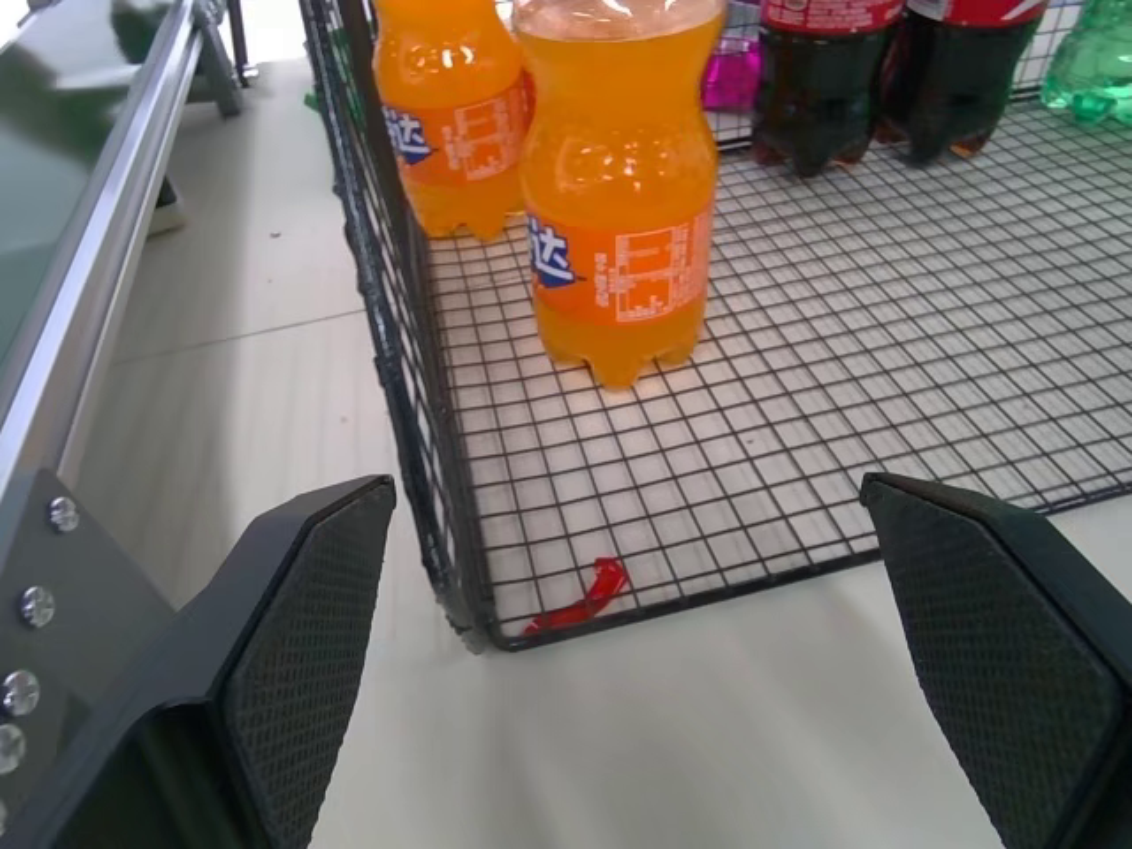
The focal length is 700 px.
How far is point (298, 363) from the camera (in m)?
0.277
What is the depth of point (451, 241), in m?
0.331
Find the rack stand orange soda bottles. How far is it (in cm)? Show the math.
Position in the image: (618, 193)
Opposite edges: (524, 194), (715, 194)
Apparent size = 715 - 524 = 191 px
Real size ≈ 5.8 cm
Depth = focal length × real size / apparent size = 700 × 5.8 / 191 = 21.3 cm
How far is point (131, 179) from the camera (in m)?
0.258
